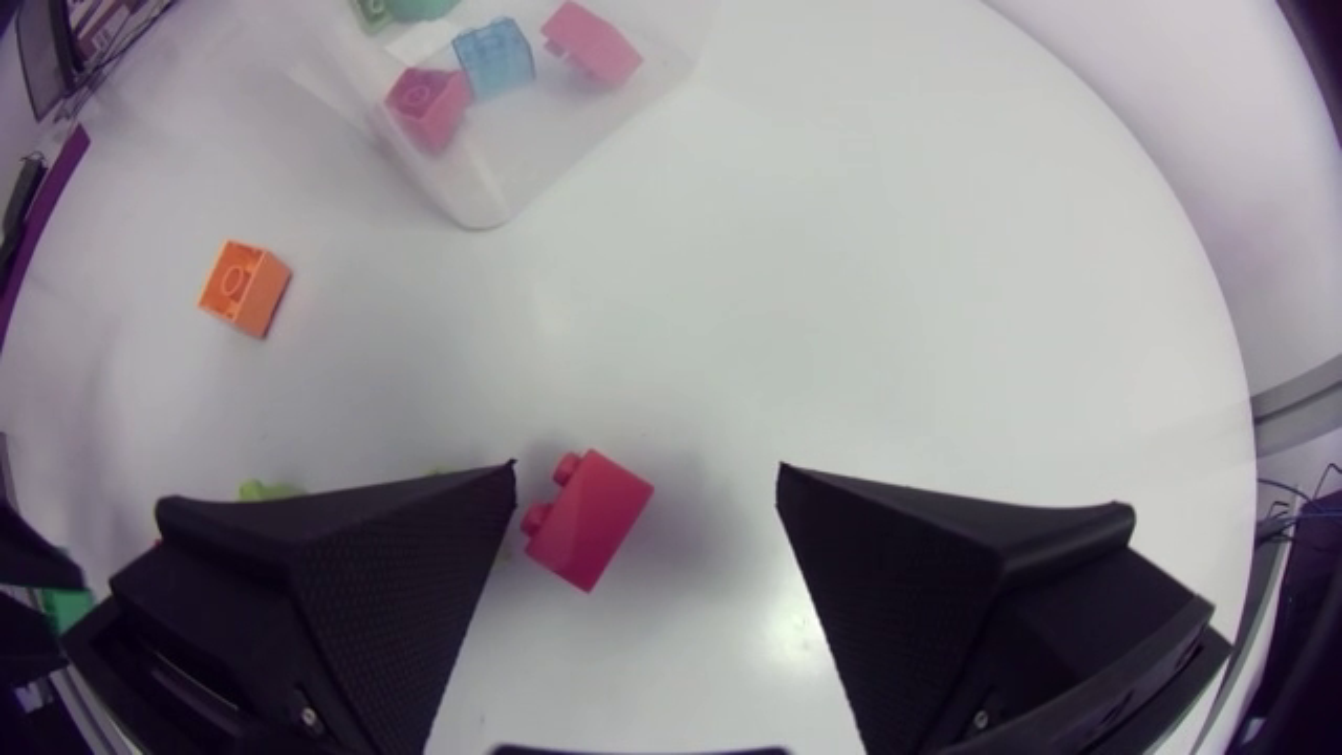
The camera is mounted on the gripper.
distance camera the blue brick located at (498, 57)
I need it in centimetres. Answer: Approximately 17.6 centimetres.
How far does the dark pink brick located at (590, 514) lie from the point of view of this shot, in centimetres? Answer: Approximately 11.0 centimetres.
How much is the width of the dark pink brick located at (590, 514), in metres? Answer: Approximately 0.019 metres.
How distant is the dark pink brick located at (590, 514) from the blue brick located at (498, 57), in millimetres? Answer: Approximately 191 millimetres.
